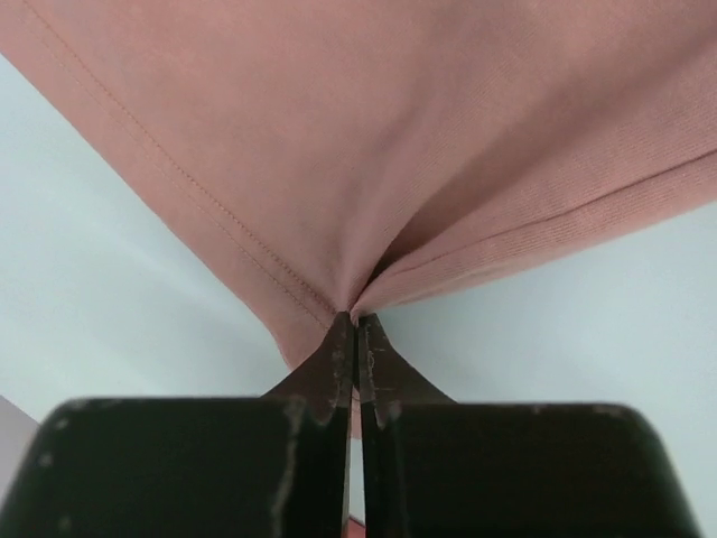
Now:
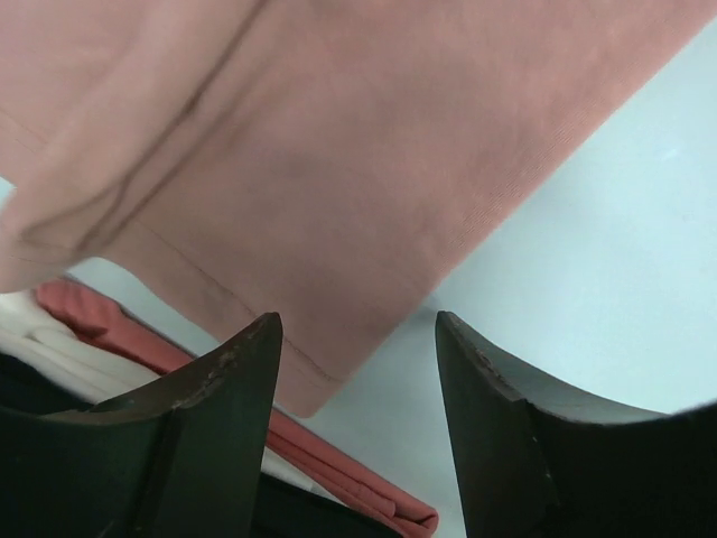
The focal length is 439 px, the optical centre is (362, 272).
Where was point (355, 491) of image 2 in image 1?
out of view
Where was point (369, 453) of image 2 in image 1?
out of view
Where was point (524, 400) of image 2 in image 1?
on the gripper
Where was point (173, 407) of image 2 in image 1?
on the gripper
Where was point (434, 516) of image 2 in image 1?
out of view
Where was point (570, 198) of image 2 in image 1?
out of view
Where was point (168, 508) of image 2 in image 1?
on the gripper
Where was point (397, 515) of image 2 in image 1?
out of view
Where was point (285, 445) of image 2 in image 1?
out of view
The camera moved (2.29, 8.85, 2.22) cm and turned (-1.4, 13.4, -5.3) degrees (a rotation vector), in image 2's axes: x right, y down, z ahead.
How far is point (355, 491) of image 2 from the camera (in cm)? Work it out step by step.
Same point in image 1: out of view, so can't triangulate
Estimated depth ≈ 18.9 cm
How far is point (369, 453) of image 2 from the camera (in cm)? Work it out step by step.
Same point in image 1: out of view, so can't triangulate
Estimated depth ≈ 19.7 cm
